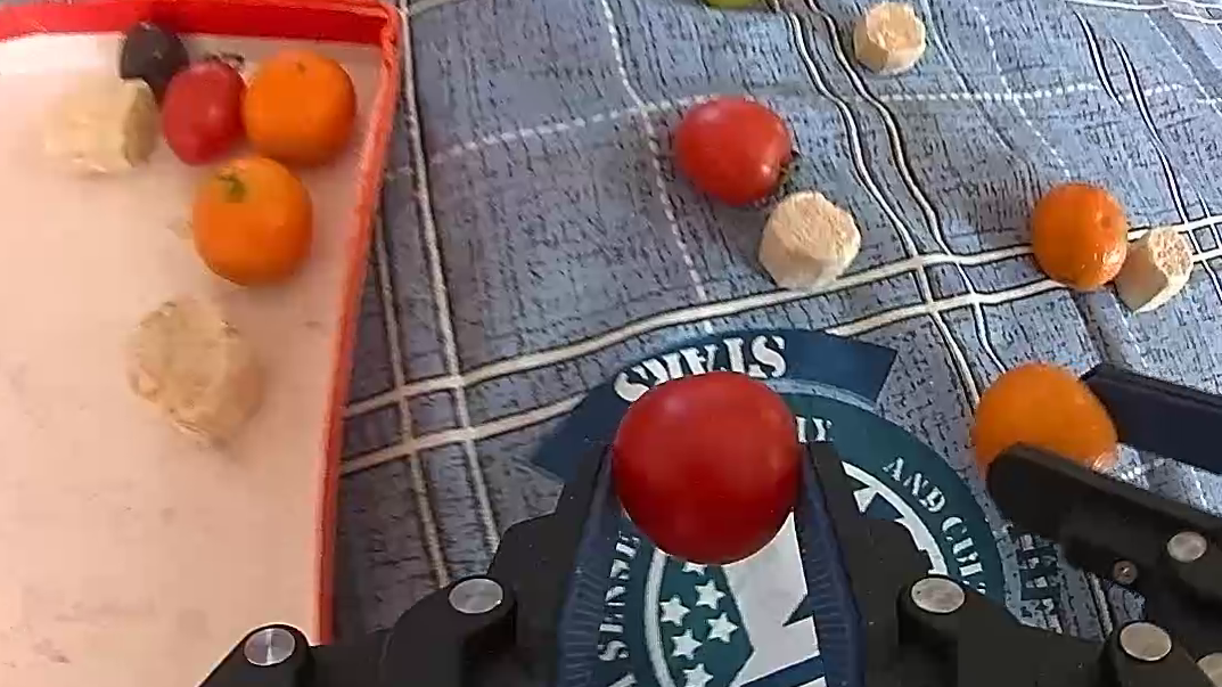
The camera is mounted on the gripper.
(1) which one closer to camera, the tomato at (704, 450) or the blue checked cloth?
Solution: The tomato.
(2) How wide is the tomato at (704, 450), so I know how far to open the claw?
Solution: 0.03 m.
